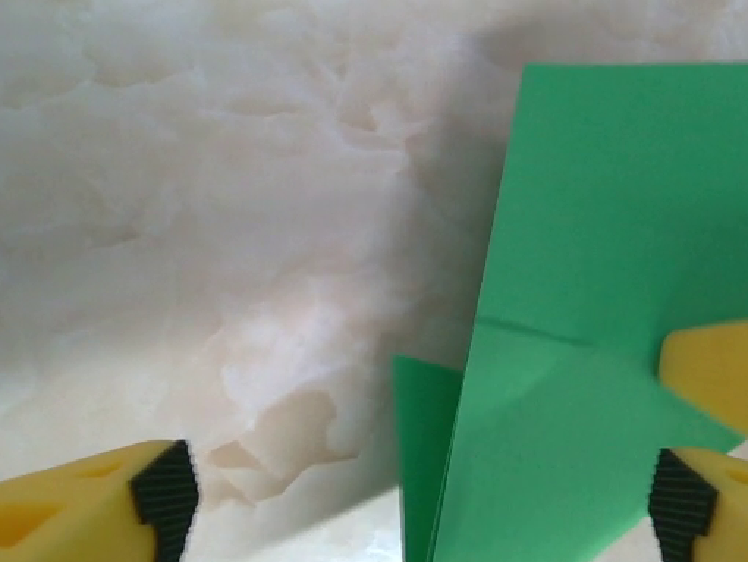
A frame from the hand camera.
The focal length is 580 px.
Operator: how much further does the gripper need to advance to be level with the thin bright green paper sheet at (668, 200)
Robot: 3.9 in or so.
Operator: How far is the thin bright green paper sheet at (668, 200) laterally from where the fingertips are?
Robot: Something like 3.0 in to the right.
